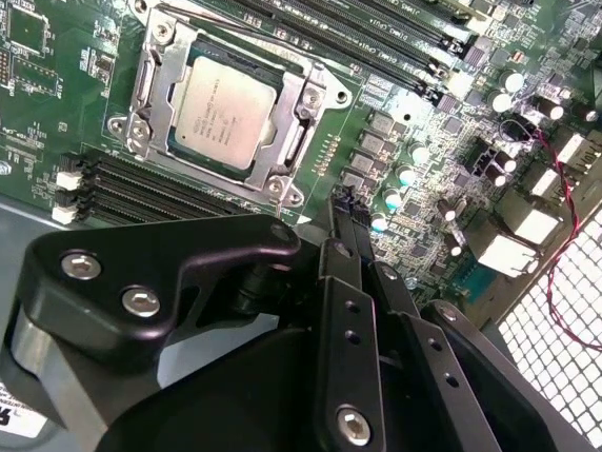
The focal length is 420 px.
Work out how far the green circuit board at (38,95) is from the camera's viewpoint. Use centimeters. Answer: 19.6 centimeters
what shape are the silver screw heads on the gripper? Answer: round
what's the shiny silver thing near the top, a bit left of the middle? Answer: a cpu in its socket
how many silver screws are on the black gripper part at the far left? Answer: there are two.
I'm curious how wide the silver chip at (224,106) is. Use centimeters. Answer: 3.9 centimeters
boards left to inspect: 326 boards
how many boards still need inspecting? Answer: there are 326 boards left to inspect.
